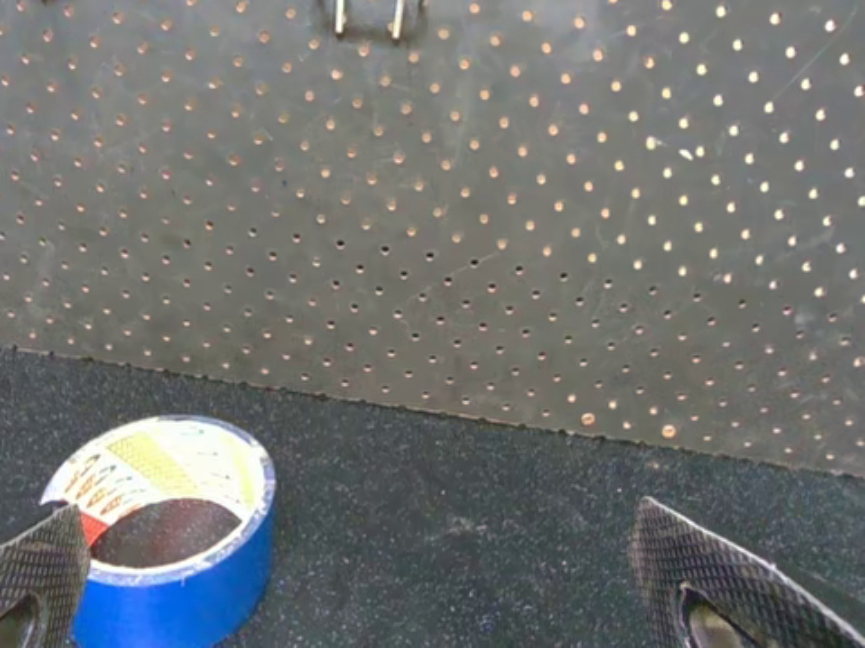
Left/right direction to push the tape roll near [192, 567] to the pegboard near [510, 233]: right.
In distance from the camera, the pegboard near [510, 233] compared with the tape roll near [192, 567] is farther.
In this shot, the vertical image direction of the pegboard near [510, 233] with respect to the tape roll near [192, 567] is up.
